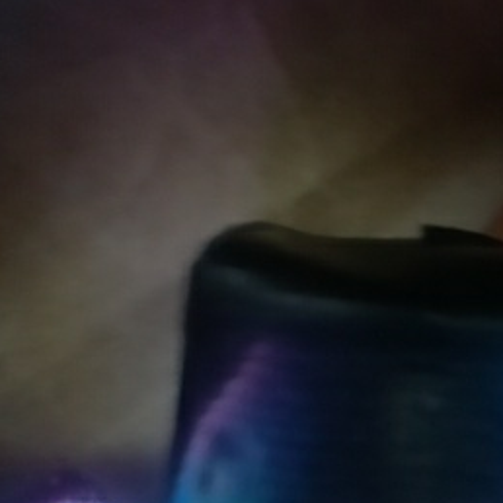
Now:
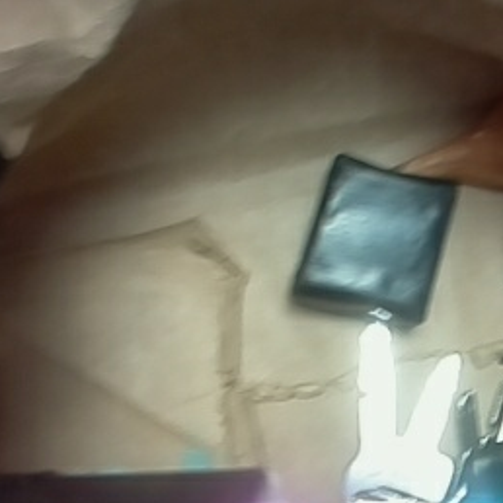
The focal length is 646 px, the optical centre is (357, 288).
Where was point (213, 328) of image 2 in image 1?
out of view
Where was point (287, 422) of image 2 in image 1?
out of view
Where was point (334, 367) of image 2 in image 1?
out of view
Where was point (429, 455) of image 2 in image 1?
out of view
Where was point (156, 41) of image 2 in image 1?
out of view
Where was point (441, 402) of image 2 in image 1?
out of view
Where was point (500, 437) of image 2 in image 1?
out of view
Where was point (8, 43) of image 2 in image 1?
out of view
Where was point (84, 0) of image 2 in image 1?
out of view
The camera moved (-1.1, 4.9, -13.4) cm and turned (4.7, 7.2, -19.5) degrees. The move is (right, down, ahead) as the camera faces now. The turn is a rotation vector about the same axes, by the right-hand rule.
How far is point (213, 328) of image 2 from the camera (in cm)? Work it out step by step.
In image 1: out of view, so can't triangulate
Estimated depth ≈ 20.7 cm
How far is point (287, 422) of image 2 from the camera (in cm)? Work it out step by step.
In image 1: out of view, so can't triangulate
Estimated depth ≈ 20.7 cm
